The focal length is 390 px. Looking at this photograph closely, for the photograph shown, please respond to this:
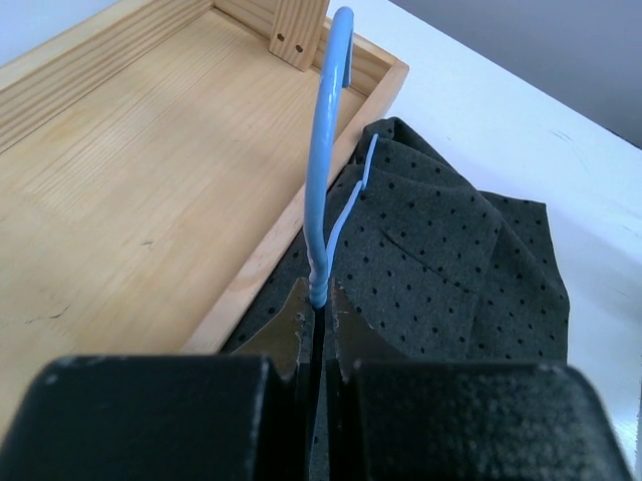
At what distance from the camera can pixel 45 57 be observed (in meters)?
0.285

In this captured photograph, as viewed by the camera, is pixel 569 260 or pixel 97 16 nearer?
pixel 97 16

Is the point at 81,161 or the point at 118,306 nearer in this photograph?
the point at 118,306

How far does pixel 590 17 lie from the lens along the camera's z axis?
19.49 inches

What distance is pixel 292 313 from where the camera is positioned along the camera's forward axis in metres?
0.108

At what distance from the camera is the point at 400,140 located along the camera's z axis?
1.177 feet

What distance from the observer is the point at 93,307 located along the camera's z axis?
10.18 inches

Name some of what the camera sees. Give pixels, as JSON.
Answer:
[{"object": "thin blue hanger", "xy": [323, 170]}]

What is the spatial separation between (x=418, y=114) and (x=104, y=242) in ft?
1.102

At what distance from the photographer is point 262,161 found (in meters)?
0.345

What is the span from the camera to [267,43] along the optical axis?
16.48 inches

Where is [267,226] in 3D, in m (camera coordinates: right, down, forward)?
(-0.043, -0.010, 0.317)

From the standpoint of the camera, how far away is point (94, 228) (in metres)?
0.282

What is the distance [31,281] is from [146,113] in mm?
164

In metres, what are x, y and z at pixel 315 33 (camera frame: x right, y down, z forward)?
(-0.005, -0.198, 0.378)

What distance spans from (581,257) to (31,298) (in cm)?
47.4

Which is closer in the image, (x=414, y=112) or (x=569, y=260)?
(x=569, y=260)

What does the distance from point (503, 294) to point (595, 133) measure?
13.11 inches
